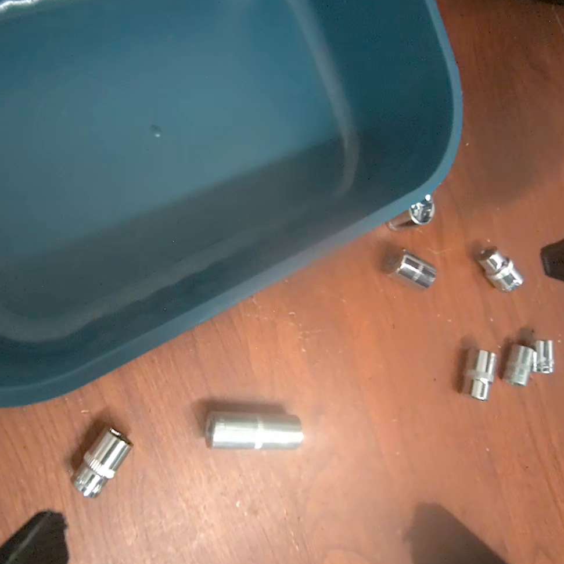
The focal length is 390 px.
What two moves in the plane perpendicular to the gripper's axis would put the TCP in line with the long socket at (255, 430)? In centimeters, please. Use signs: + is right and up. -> [+0.5, -5.4]
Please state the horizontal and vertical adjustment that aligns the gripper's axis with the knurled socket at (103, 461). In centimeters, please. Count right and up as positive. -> [-6.1, -4.8]
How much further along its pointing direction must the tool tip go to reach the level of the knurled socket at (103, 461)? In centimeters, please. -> 5.8
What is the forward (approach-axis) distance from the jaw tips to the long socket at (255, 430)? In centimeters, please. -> 8.0
